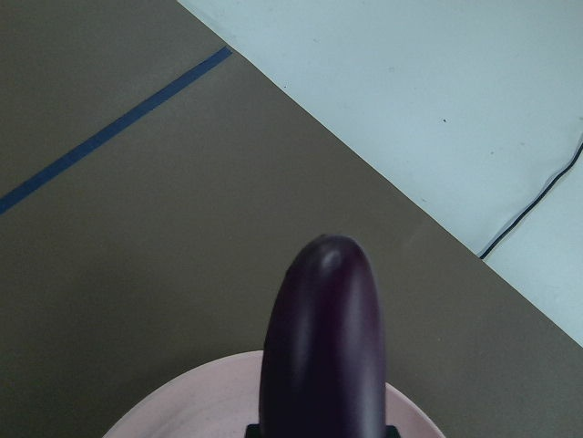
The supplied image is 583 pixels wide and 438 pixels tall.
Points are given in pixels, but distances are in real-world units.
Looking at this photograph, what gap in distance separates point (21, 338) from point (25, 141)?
138mm

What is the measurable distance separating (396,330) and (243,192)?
143mm

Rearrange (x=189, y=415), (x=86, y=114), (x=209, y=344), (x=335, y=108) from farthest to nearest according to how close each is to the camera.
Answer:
(x=335, y=108) > (x=86, y=114) > (x=209, y=344) > (x=189, y=415)

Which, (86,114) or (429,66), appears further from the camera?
(429,66)

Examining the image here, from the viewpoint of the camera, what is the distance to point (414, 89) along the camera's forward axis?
1.451ft

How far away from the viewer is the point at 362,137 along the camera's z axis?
40.9cm

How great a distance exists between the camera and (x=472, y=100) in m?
0.45

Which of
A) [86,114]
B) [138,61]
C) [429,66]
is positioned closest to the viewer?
[86,114]

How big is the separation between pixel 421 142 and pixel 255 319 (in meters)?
0.25

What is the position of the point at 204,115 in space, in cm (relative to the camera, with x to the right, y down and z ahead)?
(-6.8, -8.2, 32.8)

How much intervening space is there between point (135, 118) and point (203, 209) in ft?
0.30

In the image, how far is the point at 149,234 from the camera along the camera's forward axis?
286 millimetres

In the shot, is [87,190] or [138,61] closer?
[87,190]

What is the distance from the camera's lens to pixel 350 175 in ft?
1.06

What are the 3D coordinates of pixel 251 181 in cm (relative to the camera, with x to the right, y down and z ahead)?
(-2.9, -3.0, 31.1)

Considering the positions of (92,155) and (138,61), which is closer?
(92,155)

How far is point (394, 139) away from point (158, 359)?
291mm

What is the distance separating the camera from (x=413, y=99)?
1.434ft

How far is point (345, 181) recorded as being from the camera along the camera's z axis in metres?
0.32

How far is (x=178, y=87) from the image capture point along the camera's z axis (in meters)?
0.34

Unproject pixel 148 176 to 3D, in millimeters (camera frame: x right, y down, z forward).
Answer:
(-102, -32, 302)

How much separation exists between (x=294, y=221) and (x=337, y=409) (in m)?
0.17

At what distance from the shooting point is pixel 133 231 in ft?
0.94
